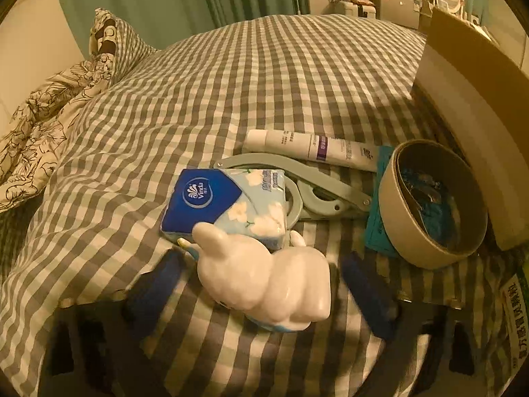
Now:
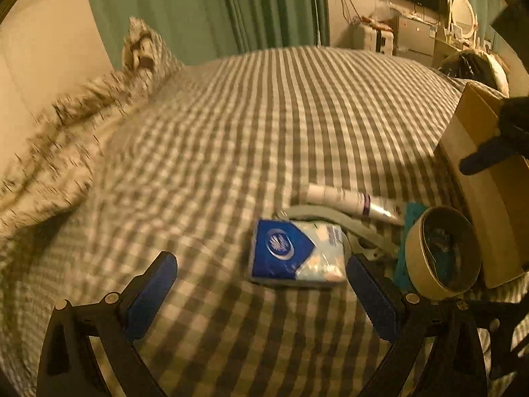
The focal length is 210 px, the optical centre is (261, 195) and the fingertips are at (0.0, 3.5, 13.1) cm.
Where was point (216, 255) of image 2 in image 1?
[137, 212]
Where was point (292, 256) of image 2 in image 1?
[209, 204]
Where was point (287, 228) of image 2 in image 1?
[212, 175]
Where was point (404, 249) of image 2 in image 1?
[377, 199]
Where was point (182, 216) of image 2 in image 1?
[119, 178]
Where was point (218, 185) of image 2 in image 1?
[157, 144]
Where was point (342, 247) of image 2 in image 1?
[282, 193]
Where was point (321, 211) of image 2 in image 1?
[266, 158]
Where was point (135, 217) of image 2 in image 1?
[74, 180]
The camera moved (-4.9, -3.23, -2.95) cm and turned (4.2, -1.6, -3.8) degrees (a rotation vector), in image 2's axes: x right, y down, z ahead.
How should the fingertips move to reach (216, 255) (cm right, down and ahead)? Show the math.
Same point in image 1: (137, 212)
Lens distortion: too large to triangulate
Estimated depth ≈ 15.3 cm
Right of the camera ≈ -3.4 cm
Down from the camera ≈ 4.6 cm
From the fingertips = (right, down, depth) - fingertips = (-3.4, 4.6, 15.3) - (0.0, 3.5, 13.1) = (-3.4, 1.1, 2.2) cm
Would closing now pinch that exact spot? no
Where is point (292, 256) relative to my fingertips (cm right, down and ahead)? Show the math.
Same point in image 1: (209, 204)
Lens distortion: small
Without the rotation = (209, 204) rotated by (-4.2, 1.6, 3.8) degrees = (214, 216)
Shift in x = 214 - 292 = -78 px
Pixels from centre = 214 - 261 = -47 px
Depth = (focal length * move right - pixels from centre * move ahead) / shift = (210 * (-4.9) - (-47) * (-2.95)) / (-78) = (-1029 - 138.65) / (-78) = -1167.65 / (-78) = 15.0 cm
Right of the camera ≈ 2.3 cm
Down from the camera ≈ 4.6 cm
From the fingertips = (right, down, depth) - fingertips = (2.3, 4.6, 15.0) - (0.0, 3.5, 13.1) = (2.3, 1.1, 1.9) cm
Would closing now pinch that exact spot? no
